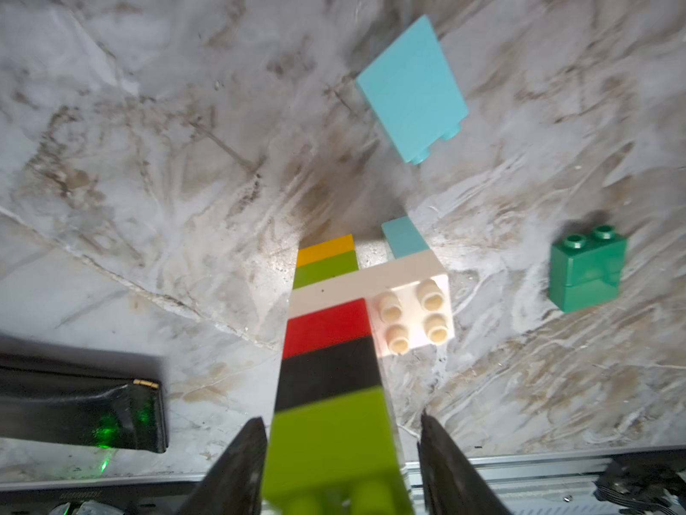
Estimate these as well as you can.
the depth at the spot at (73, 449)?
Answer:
23.7cm
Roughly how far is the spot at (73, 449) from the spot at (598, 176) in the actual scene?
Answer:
42.4cm
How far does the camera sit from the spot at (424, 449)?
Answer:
8.5cm
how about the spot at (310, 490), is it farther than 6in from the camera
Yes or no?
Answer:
no
